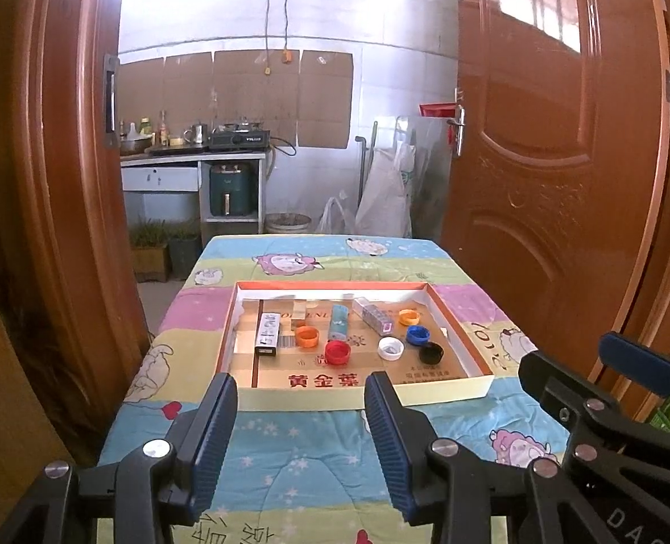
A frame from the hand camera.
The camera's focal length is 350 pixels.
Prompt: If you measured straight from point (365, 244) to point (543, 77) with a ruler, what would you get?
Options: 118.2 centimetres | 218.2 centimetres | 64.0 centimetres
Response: 64.0 centimetres

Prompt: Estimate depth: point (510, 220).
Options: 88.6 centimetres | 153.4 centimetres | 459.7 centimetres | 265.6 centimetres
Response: 88.6 centimetres

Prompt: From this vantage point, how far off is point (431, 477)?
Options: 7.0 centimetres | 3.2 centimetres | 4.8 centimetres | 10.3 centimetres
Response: 7.0 centimetres

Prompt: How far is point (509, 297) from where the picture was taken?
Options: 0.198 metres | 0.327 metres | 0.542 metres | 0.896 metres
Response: 0.896 metres

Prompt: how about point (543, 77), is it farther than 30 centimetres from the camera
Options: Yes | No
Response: Yes

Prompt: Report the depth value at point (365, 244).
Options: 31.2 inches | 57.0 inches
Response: 31.2 inches

